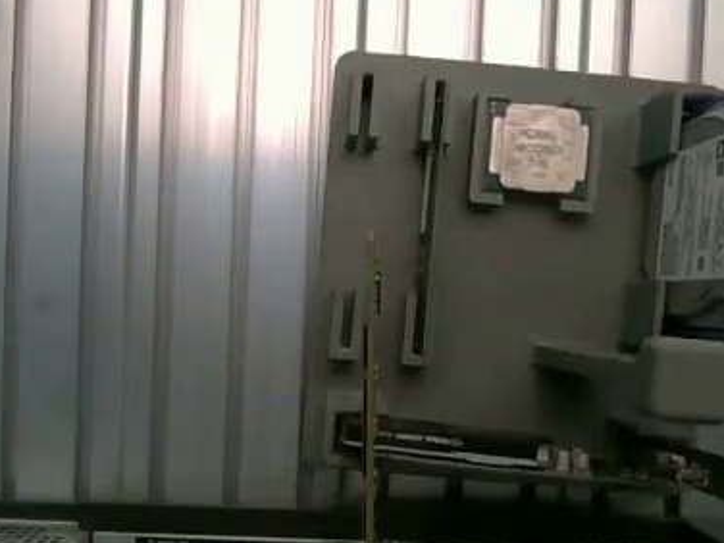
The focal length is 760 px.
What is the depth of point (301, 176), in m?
0.394
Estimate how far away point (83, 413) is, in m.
0.393
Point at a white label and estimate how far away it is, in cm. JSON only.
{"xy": [705, 178], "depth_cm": 32.9}
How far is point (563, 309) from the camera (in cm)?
39.0
